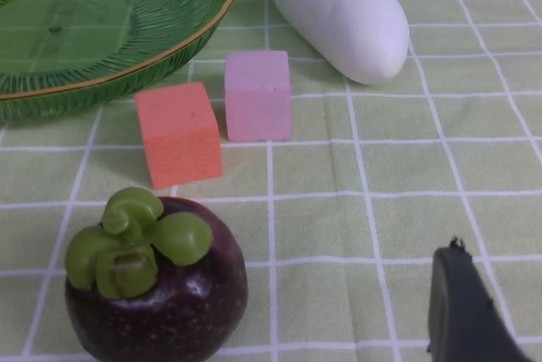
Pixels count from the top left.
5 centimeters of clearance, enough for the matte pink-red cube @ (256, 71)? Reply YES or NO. YES
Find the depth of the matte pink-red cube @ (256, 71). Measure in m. 0.300 meters from the camera.
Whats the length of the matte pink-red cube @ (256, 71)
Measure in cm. Estimated 4.7 centimeters.
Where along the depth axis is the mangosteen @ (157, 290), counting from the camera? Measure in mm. Its depth is about 190 millimeters.
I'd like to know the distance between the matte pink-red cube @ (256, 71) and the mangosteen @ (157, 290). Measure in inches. Straight line: 5.6 inches.
